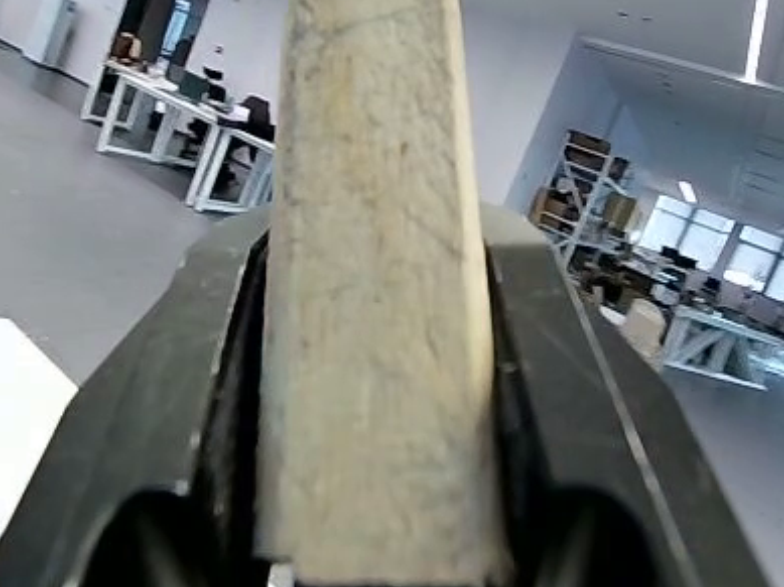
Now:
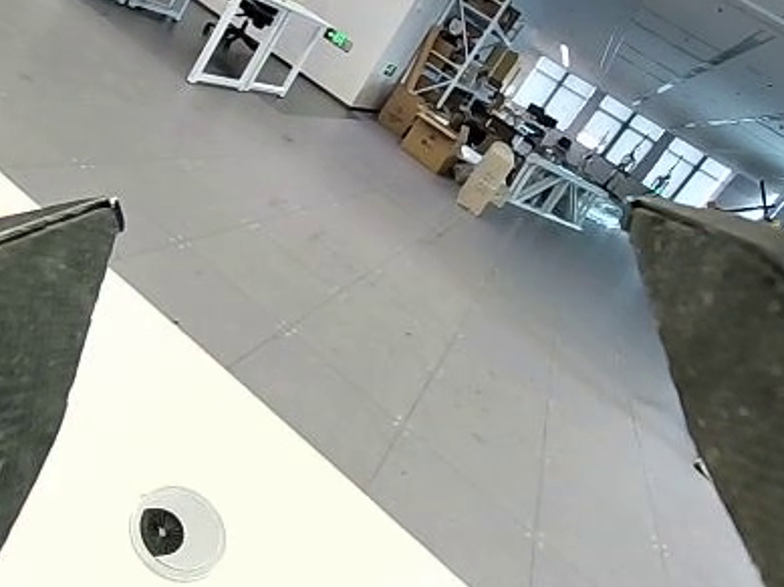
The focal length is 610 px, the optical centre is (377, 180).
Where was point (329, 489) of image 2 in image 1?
out of view
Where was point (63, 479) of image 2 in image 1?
out of view
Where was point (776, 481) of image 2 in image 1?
on the gripper
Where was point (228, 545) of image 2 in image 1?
out of view
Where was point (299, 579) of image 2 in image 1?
out of view
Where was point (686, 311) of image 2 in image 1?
on the gripper
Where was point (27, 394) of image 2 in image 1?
on the gripper
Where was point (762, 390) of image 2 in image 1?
on the gripper
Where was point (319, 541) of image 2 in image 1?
out of view
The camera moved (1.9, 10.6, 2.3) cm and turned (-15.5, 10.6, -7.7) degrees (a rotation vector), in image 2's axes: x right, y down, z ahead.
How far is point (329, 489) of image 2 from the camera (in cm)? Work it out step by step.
In image 1: out of view, so can't triangulate
Estimated depth ≈ 43.6 cm
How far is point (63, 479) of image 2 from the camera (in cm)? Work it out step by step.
In image 1: out of view, so can't triangulate
Estimated depth ≈ 33.9 cm
